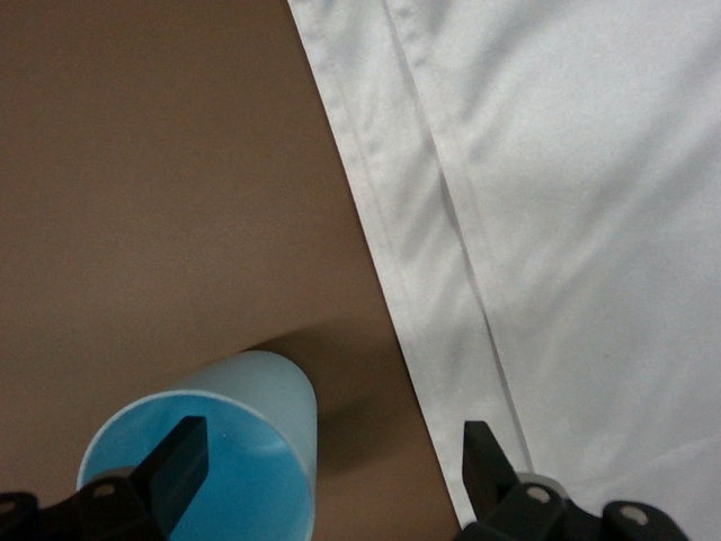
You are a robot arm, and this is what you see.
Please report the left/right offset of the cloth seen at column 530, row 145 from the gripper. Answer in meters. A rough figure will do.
right 0.09 meters

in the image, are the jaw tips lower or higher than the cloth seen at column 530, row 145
lower

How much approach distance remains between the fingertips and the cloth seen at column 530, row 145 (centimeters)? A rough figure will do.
around 5 centimeters

